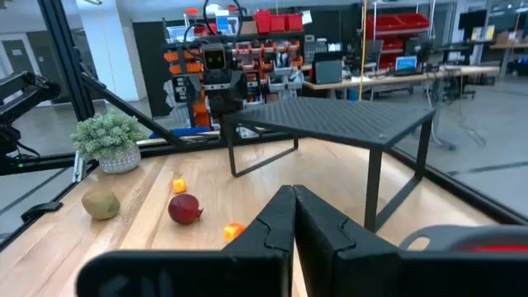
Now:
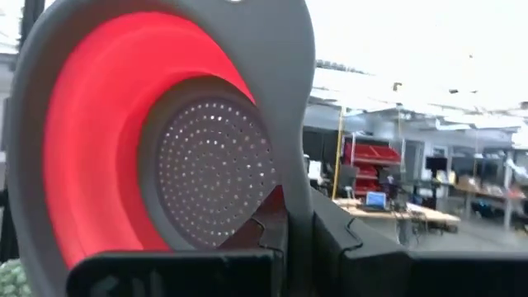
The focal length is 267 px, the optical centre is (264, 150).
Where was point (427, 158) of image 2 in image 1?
[461, 16]
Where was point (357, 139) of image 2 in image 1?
[379, 8]
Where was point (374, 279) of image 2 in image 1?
on the gripper
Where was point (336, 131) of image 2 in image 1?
[355, 5]
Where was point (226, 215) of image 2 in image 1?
out of view
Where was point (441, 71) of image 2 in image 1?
out of view
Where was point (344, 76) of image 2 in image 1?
out of view
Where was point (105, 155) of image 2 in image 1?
out of view
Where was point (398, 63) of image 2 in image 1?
out of view
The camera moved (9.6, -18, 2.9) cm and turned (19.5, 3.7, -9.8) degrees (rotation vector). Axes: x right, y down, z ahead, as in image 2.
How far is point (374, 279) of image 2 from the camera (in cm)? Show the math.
In image 1: it moves with the camera, so can't triangulate
Depth ≈ 4.4 cm
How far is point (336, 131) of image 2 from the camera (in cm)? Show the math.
In image 1: (355, 5)
Lens distortion: small
Without the rotation = (355, 5) rotated by (-19.5, -3.7, 9.8) degrees = (341, 122)
Shift in y = 122 - 131 = -9 px, too small to triangulate
Depth ≈ 434.1 cm
